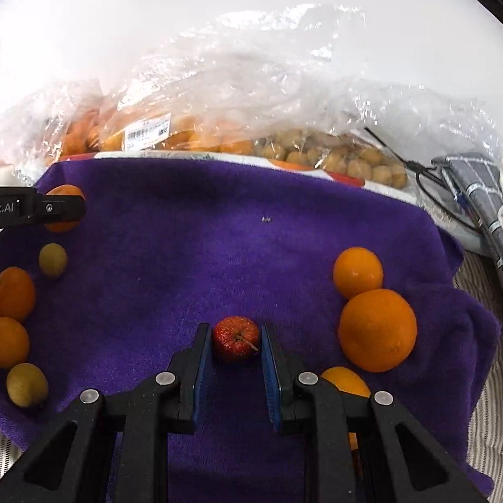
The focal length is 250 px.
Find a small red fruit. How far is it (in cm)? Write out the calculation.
Position in the image: (237, 341)
Edges: (236, 316), (236, 362)
Apparent size = 362 - 316 = 46 px
Physical size ≈ 2.2 cm
Distance = focal length × physical size / apparent size = 250 × 2.2 / 46 = 12.0 cm
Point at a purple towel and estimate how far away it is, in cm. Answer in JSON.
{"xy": [174, 246], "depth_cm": 16.3}
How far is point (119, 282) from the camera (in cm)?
14.7
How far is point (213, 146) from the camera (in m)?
0.206
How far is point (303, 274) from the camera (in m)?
0.150
